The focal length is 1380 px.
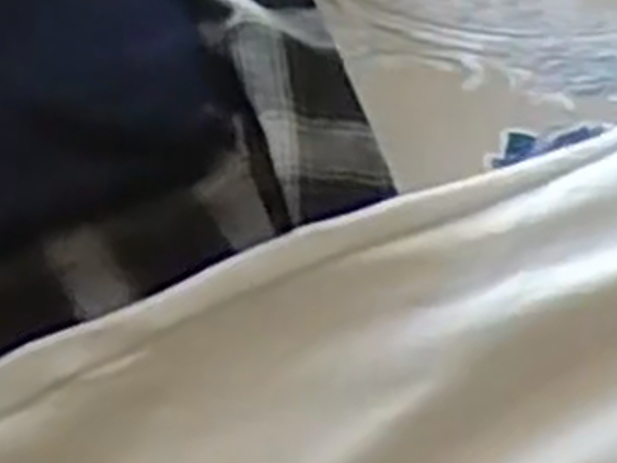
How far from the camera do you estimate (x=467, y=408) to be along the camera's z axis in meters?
0.461

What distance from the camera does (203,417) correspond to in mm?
453

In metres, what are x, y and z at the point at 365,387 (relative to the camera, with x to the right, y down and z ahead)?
(0.019, 0.052, 0.463)

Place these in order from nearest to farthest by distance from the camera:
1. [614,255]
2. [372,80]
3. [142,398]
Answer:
1. [142,398]
2. [614,255]
3. [372,80]

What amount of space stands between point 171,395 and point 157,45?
15.1 cm

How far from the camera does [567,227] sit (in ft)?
1.666

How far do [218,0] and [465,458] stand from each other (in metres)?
0.217

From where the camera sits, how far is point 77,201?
0.507 m

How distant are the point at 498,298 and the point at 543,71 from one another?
164mm

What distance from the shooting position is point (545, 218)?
509mm

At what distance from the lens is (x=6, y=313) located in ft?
1.618

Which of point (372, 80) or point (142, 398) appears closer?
point (142, 398)

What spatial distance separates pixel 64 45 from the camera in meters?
0.537

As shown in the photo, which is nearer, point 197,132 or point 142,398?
point 142,398

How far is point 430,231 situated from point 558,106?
0.127 m

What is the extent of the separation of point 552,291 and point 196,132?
141 millimetres

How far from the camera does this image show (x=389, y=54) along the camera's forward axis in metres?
0.620

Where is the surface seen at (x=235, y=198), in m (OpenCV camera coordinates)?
(-0.027, -0.012, 0.497)

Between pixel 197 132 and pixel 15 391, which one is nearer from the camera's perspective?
pixel 15 391

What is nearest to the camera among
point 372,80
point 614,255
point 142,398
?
point 142,398

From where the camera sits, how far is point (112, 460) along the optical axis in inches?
17.55

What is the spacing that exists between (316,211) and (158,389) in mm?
94

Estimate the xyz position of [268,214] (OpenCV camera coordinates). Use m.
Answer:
(-0.014, -0.006, 0.495)
